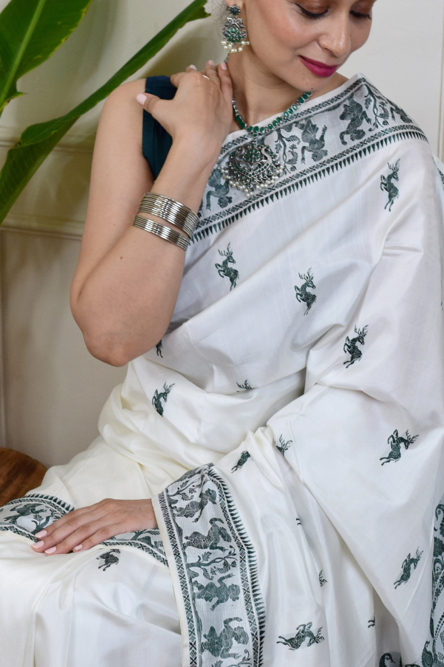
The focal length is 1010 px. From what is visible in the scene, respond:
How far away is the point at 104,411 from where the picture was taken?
6.00 ft

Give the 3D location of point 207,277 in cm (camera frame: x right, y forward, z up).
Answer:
(-2, 165, 9)

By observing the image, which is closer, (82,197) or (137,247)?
(137,247)

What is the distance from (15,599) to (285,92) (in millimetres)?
911

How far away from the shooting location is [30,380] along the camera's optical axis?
2568 millimetres

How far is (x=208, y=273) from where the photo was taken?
64.7 inches

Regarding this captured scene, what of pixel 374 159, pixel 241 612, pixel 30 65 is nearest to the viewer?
pixel 241 612

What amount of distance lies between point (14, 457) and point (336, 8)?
4.51 ft

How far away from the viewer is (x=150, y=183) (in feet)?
5.46

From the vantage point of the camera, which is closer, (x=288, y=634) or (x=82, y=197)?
(x=288, y=634)

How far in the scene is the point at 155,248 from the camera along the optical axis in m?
1.52

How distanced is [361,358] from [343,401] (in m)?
0.07

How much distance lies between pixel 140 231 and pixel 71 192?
912 mm

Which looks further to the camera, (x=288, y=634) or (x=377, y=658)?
(x=377, y=658)

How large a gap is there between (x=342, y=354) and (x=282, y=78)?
46 centimetres

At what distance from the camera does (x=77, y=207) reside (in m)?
2.39

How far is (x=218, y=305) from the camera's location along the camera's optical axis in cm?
158

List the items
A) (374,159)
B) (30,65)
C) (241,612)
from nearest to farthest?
(241,612) → (374,159) → (30,65)

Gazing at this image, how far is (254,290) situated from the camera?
5.18 feet

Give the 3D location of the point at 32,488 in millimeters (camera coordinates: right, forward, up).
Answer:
(-430, 2311, -352)

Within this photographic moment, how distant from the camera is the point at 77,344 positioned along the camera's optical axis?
2483 millimetres

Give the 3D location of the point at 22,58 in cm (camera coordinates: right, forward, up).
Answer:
(-40, 210, 56)

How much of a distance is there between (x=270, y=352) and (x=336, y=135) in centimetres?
36
